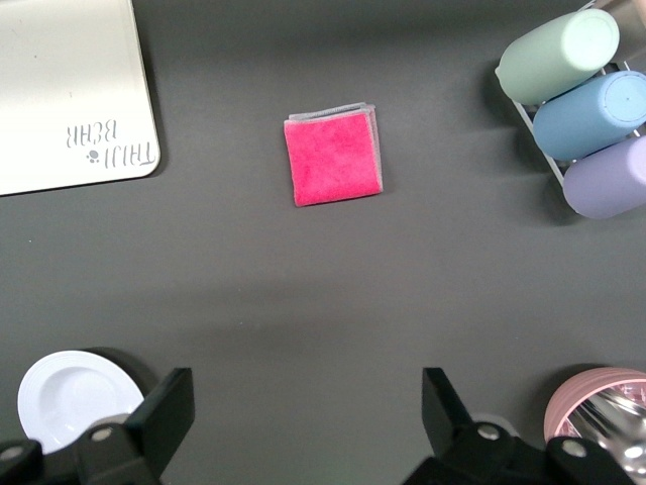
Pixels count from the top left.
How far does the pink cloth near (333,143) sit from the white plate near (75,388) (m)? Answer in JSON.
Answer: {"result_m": 0.566}
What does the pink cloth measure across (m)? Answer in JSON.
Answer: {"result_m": 0.118}
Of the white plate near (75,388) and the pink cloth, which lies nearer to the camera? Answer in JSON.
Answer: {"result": "pink cloth"}
